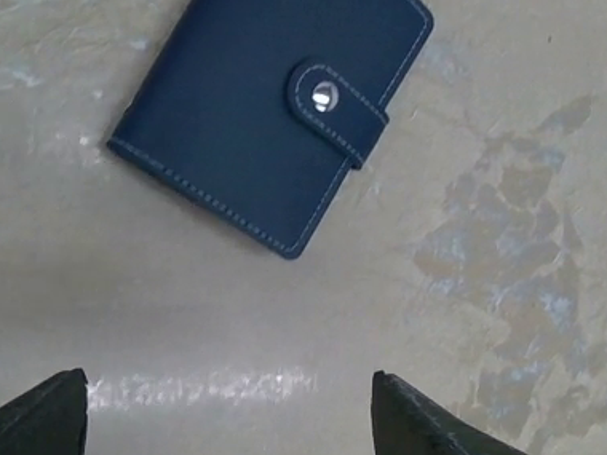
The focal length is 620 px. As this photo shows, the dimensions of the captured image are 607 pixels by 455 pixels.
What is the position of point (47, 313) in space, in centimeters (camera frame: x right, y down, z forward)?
(-8.5, 2.8, 20.0)

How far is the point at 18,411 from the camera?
10.8 centimetres

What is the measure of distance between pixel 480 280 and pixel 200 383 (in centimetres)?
13.3

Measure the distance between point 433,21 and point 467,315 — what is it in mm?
124

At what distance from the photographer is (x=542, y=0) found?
0.915ft

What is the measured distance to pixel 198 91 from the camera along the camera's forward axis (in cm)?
19.8

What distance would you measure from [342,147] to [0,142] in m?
0.11

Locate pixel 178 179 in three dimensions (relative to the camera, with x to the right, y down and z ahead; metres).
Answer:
(-0.040, -0.015, 0.197)

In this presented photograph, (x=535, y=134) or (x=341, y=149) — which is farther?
(x=535, y=134)

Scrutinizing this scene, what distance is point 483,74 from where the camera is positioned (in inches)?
10.60

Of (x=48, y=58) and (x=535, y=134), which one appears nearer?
(x=48, y=58)

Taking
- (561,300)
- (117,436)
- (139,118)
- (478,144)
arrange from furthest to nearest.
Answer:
(561,300)
(478,144)
(117,436)
(139,118)

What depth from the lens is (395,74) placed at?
228 millimetres

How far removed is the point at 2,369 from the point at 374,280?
0.14 m

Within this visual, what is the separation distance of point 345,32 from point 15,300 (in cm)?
14.2

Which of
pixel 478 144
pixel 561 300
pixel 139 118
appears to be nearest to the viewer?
pixel 139 118

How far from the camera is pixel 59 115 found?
196mm

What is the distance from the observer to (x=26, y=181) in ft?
0.63

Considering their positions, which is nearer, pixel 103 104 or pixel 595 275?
pixel 103 104

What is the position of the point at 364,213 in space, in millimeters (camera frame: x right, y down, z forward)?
(24, -5, 251)

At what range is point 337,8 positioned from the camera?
8.50 inches

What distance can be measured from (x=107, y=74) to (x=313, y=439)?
0.527 feet

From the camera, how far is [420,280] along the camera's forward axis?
0.27m
